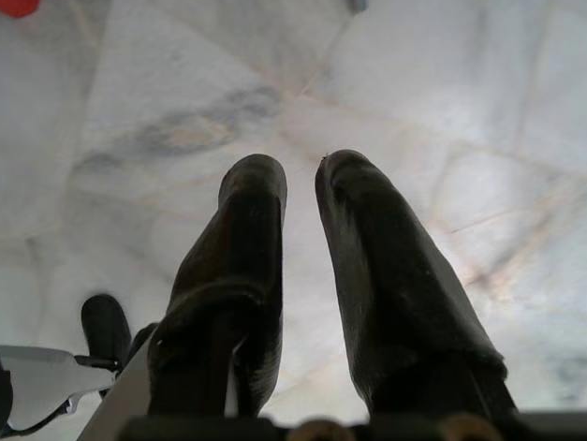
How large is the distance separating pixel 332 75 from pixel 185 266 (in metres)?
0.609

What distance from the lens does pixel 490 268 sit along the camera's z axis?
672mm

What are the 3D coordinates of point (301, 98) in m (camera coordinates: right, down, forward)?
(0.014, -0.206, 0.637)

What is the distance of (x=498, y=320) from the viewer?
683mm

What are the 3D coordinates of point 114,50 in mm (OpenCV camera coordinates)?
(-304, -290, 638)

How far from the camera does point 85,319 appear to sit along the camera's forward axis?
0.650 meters

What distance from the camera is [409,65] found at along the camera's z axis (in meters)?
0.635

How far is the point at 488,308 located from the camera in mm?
680

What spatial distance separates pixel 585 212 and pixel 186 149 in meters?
0.704

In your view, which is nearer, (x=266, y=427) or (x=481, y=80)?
(x=266, y=427)

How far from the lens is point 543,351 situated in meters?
0.685

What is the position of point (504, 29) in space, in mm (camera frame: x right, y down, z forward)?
(358, -325, 634)

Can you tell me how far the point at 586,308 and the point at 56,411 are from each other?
82.4 centimetres

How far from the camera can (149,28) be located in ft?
2.079

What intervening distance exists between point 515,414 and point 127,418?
0.575ft

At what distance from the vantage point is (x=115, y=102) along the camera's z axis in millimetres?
642

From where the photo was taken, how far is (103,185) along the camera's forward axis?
651mm

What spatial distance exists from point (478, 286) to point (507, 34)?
0.438 m

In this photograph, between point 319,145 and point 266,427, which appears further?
point 319,145

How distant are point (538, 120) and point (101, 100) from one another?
0.754m
